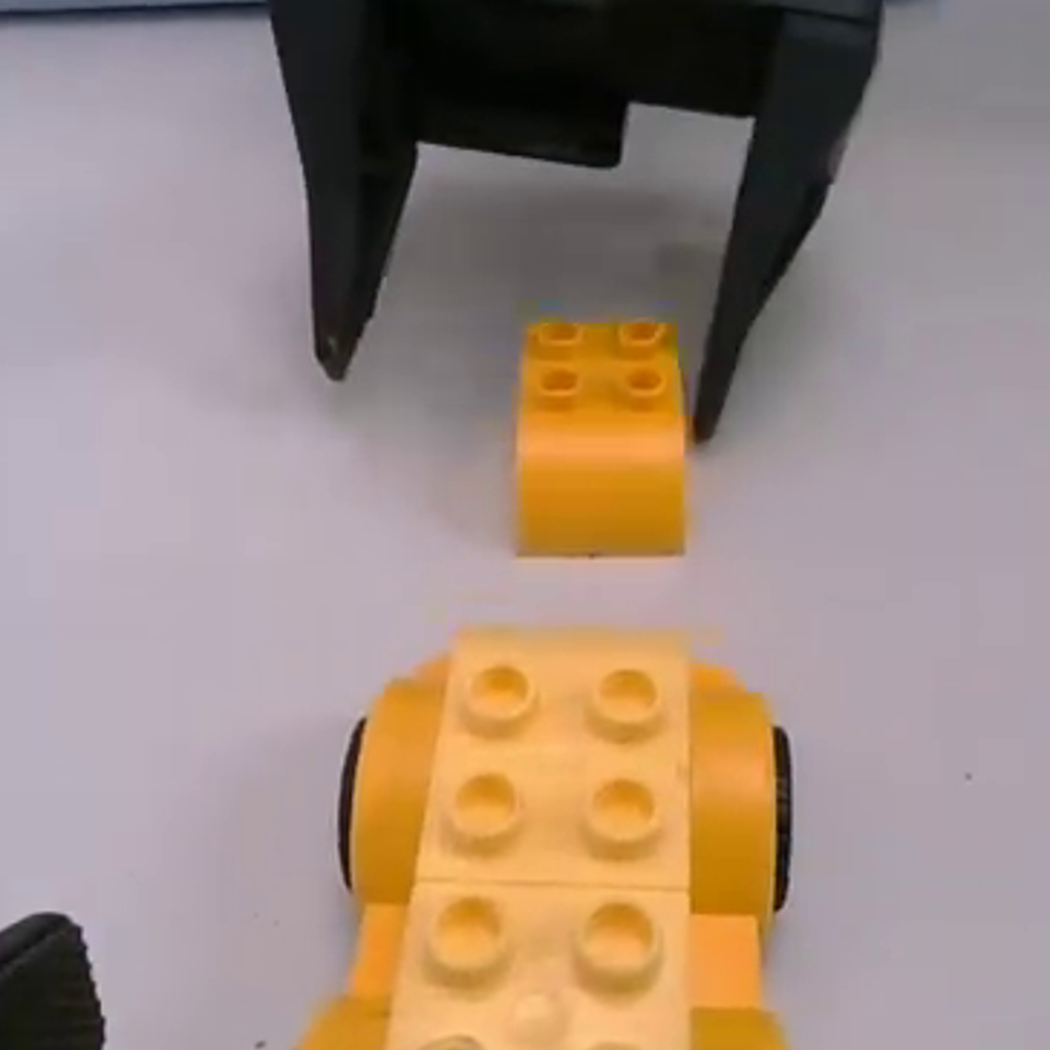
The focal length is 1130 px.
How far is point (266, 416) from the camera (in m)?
0.246
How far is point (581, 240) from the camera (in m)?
0.296
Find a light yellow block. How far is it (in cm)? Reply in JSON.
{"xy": [561, 786], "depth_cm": 13.9}
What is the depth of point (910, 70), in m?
0.370
